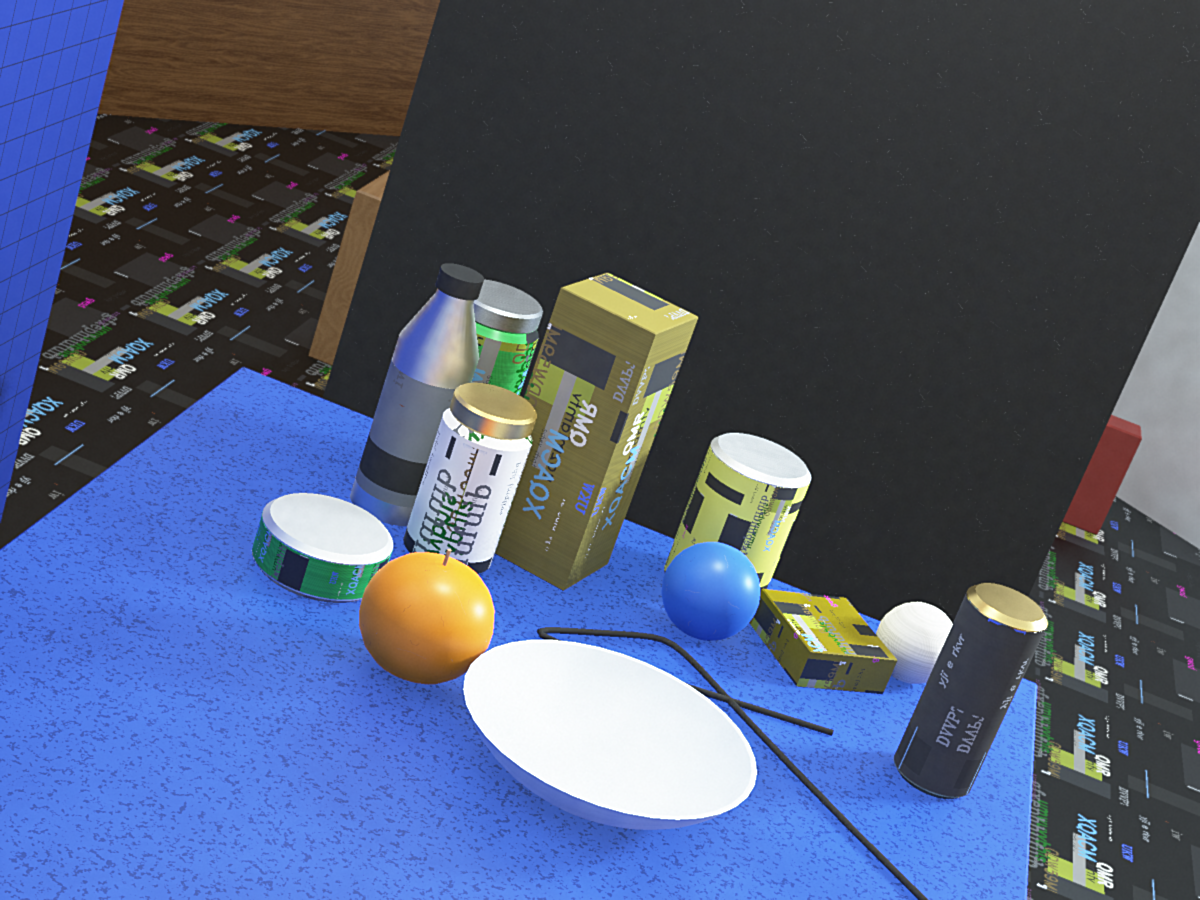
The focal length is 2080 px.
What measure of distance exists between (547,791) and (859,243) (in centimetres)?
78.0

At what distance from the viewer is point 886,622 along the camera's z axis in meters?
1.442

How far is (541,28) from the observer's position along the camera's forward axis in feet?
5.807

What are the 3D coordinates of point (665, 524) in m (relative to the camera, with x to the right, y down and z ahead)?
(0.060, 0.068, 1.891)

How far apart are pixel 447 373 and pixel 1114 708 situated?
9.008 ft

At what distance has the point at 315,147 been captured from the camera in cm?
541.2

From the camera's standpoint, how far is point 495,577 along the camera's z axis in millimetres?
1400

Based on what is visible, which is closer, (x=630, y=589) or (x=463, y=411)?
(x=463, y=411)

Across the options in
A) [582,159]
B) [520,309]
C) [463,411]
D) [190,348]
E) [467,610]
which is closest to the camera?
[467,610]

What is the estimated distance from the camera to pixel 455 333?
1376 mm

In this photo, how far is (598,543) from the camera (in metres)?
1.432

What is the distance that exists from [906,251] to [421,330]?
548mm

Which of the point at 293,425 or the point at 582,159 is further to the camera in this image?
the point at 582,159

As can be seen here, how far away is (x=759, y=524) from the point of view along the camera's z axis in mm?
1431

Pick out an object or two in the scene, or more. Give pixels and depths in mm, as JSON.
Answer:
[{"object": "ball", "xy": [710, 591], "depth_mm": 1375}, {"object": "can", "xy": [320, 547], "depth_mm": 1281}]

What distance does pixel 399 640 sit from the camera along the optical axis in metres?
1.203

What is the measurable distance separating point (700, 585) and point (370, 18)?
171.02 inches

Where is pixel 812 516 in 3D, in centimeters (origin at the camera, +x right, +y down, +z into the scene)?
(19.0, 5.9, 185.8)
